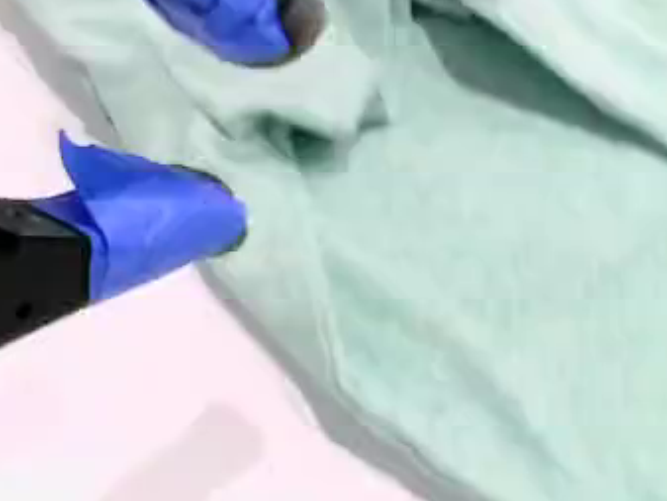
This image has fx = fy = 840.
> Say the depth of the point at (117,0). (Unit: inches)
9.8 in
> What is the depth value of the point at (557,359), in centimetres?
17.5 cm
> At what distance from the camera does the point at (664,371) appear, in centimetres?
17.0 cm
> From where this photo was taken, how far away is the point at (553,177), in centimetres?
20.4 cm
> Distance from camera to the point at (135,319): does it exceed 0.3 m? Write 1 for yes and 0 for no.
0
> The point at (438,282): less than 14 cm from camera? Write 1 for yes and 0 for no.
0
